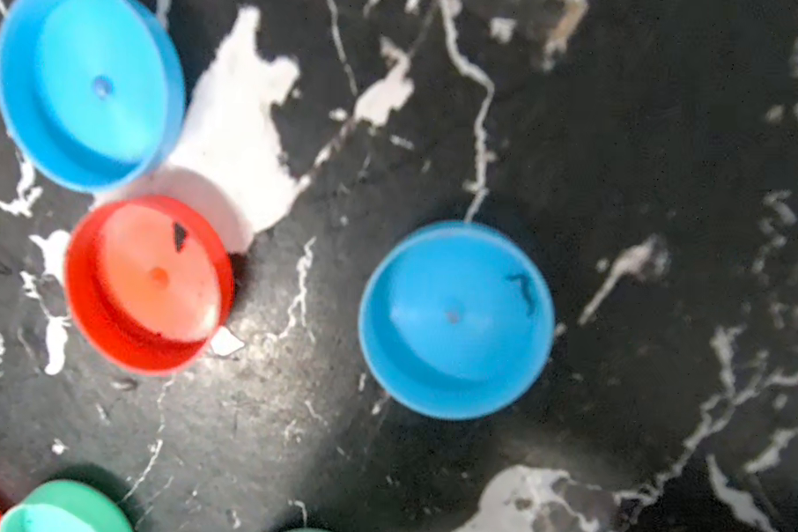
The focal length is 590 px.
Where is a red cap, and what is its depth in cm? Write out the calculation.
Location: (151, 284)
Edges: (77, 228), (215, 332)
Size in the image = √((215 - 77)² + (332 - 228)²) = 173 px
Actual size ≈ 2.6 cm
Depth = focal length × actual size / size in the image = 590 × 2.6 / 173 = 8.9 cm
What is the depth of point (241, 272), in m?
0.095
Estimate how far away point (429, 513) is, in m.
0.103
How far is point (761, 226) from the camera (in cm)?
7.8
